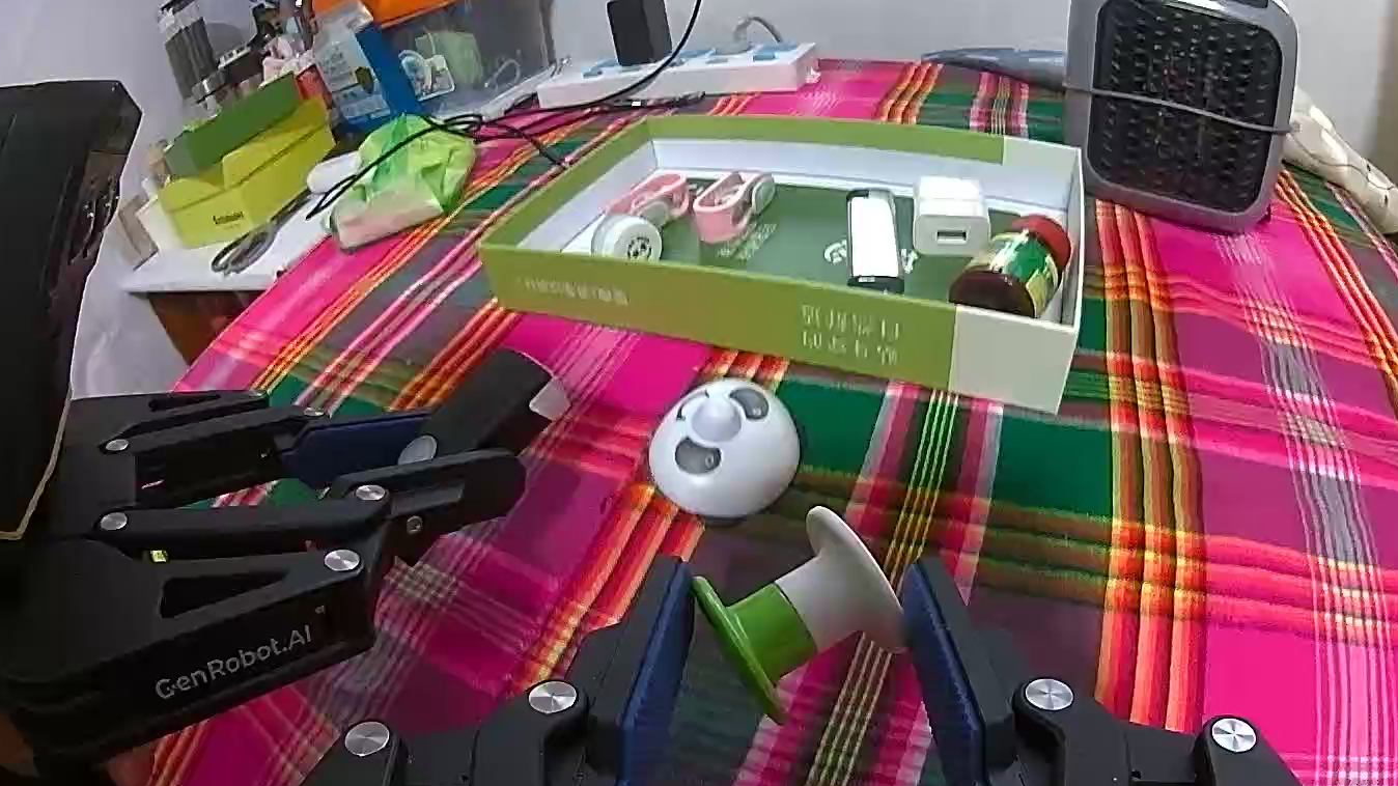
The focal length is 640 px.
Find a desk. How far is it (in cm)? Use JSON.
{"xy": [1315, 507], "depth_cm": 15.2}
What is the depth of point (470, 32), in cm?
54.6
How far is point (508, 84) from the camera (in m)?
0.63
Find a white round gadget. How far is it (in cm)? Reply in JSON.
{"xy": [724, 450], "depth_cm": 17.4}
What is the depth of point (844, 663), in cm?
14.5
